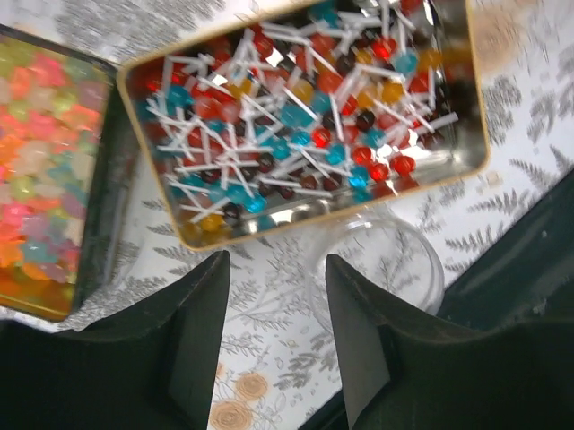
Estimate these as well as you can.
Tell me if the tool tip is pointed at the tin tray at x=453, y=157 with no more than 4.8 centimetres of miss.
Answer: no
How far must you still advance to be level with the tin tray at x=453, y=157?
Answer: about 10.0 centimetres
